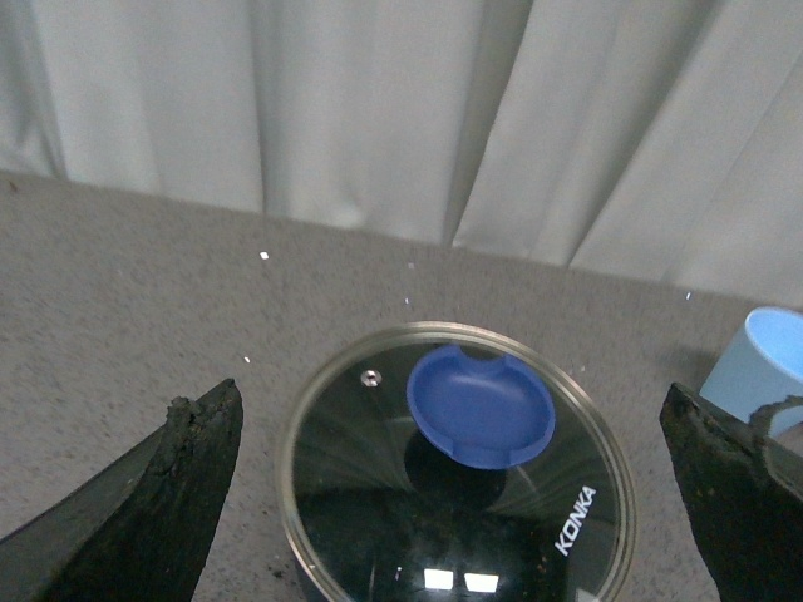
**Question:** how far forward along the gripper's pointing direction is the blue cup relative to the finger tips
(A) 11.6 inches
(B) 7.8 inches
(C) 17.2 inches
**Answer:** B

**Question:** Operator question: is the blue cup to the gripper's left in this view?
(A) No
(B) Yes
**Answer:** A

